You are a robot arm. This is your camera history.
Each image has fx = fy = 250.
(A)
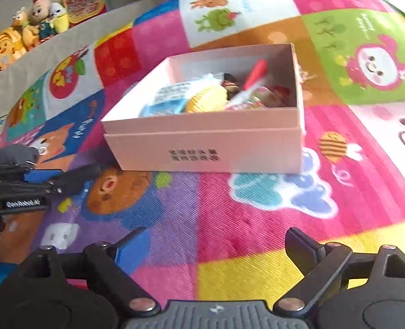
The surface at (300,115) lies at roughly nineteen centimetres from the camera.
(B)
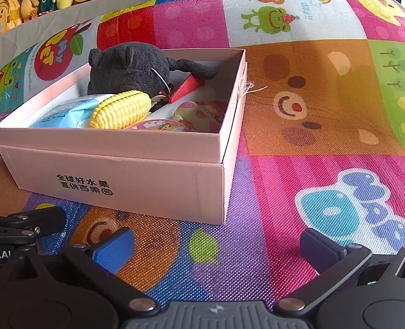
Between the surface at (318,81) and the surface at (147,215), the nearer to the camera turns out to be the surface at (147,215).
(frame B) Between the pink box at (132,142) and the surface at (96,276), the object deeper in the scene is the pink box at (132,142).
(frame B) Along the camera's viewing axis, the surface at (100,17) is thirty-seven centimetres out.
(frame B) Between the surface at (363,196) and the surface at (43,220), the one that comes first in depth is the surface at (43,220).
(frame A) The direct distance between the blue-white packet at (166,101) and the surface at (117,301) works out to twenty-five centimetres.
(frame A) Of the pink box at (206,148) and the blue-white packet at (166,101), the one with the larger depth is the blue-white packet.
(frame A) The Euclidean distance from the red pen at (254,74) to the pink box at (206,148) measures fifteen centimetres.
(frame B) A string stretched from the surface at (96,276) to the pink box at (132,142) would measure eight centimetres.
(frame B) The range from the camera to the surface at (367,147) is twenty-three centimetres.
